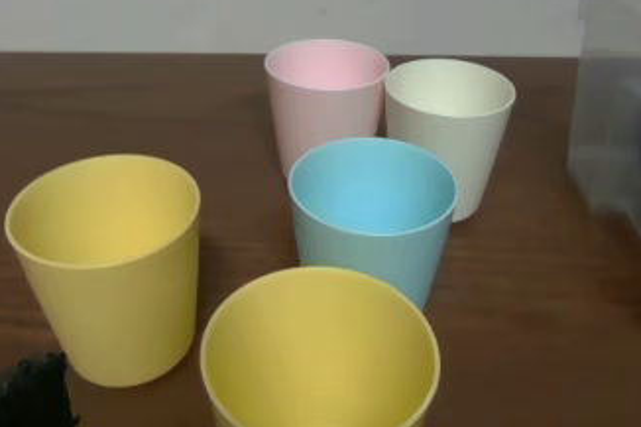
Query: From the camera's view, to reach the yellow cup at (103,223), which way must the blue cup at (372,189) travel horizontally?
[A] left
[B] right
Result: A
Query: Advancing 9 cm: do the gripper fingertips stop short of the blue cup at (372,189)?
[A] Yes
[B] No
Result: A
